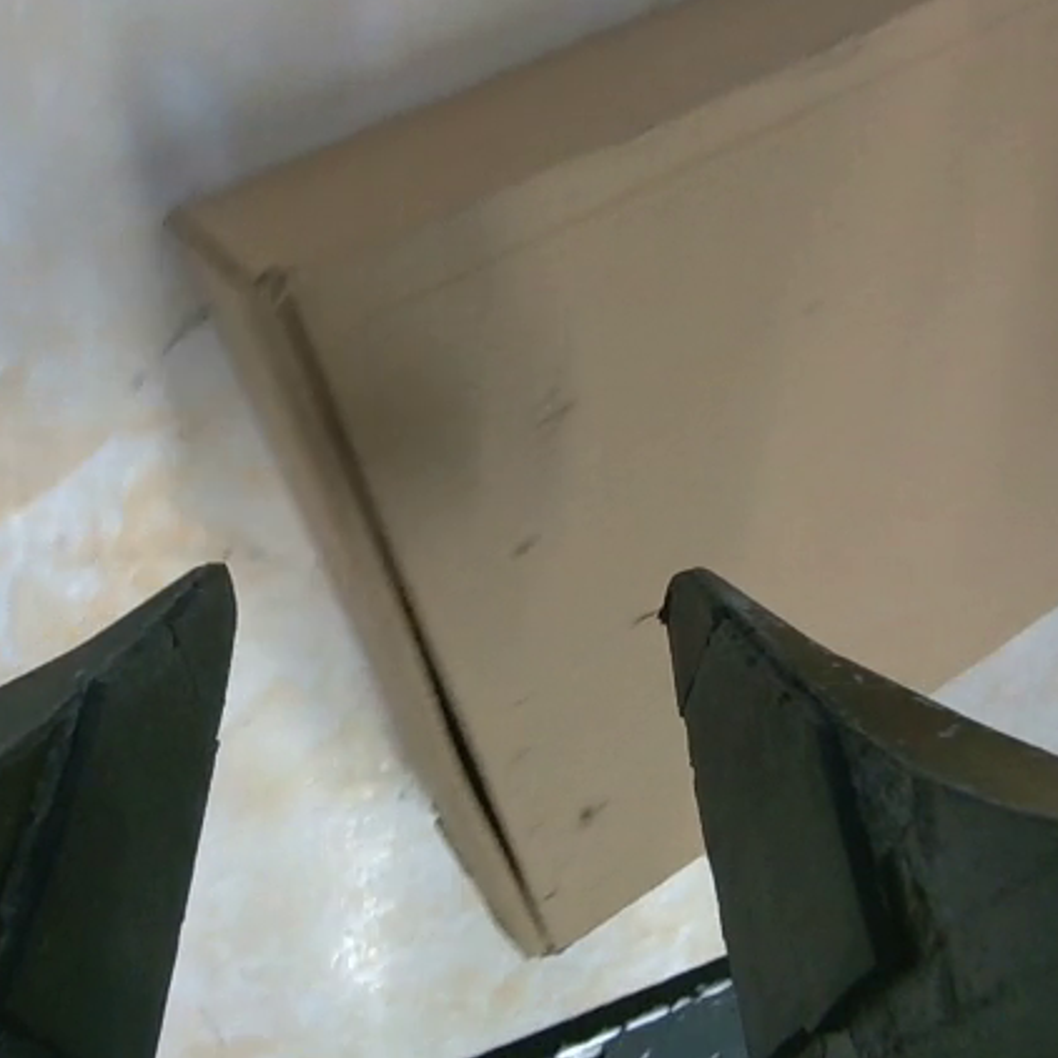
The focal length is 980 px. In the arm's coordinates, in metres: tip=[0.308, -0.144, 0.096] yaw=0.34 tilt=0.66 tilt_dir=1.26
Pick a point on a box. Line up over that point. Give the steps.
Box: at (826, 289)
Spot straight below the gripper: (408, 538)
Error right in the image ~ 0.093 m
Error up in the image ~ 0.034 m
Image right, in the arm's axes = (cos(yaw), sin(yaw)) = (cos(0.34), sin(0.34)) = (0.943, 0.333)
Image up, in the arm's axes = (-sin(yaw), cos(yaw)) = (-0.333, 0.943)
Move = error right * image right + error up * image up = 0.093 * (0.943, 0.333) + 0.034 * (-0.333, 0.943) = (0.076, 0.063) m
New position = tip + move = (0.308, -0.144) + (0.076, 0.063) = (0.384, -0.081) m
Length of the move = sqrt(0.076**2 + 0.063**2) = 0.099 m
Lined up already (within 0.02 m)? 0.099 >= 0.02, so no
